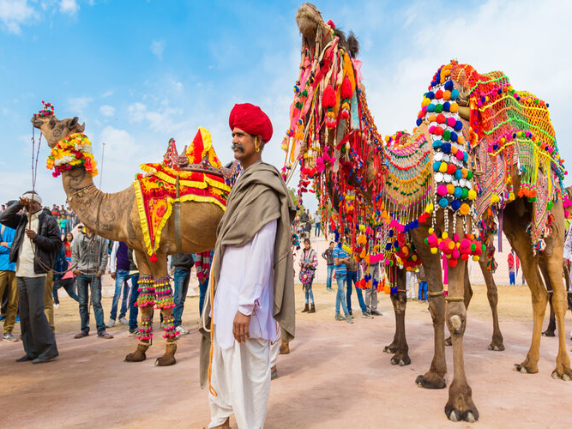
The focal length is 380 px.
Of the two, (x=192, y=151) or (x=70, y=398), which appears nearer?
(x=70, y=398)

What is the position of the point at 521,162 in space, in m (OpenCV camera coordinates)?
(2.61, -0.57, 4.07)

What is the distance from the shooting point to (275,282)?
2516 mm

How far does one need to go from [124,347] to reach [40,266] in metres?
1.82

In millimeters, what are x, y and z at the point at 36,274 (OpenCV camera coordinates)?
(-3402, 825, 5275)

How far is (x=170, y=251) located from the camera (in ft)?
17.5

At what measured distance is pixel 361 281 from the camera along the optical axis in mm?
4238

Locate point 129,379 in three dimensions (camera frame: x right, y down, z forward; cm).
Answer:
(-177, 187, 434)

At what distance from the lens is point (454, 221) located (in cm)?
348

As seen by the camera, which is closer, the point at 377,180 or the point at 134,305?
the point at 377,180

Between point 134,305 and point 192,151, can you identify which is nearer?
point 192,151

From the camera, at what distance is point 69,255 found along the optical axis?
11.6 meters

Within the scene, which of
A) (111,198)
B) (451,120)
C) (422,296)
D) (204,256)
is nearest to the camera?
(451,120)

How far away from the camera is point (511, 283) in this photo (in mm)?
16246

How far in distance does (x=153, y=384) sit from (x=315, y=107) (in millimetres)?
3337

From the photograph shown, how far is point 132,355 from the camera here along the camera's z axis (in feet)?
17.0

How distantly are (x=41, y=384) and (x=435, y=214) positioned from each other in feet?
15.0

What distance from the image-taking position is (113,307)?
831 cm

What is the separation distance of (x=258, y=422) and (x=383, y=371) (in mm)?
2458

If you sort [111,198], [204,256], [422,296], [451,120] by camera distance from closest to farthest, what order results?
[451,120] → [111,198] → [204,256] → [422,296]

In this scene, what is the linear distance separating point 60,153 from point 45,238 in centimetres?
122

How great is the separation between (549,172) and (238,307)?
4.17 m

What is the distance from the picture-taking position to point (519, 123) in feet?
14.0
